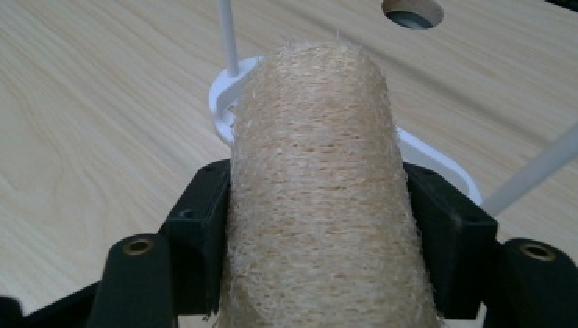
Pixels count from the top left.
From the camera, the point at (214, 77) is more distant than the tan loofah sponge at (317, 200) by 16.2 centimeters.
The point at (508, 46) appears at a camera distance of 25.8 centimeters.
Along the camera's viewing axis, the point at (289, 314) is 6.0 centimeters out.
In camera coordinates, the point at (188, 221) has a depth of 6.7 centimeters.
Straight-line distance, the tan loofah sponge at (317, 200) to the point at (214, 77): 18.4 centimeters.
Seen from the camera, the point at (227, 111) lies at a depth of 20.8 centimeters.
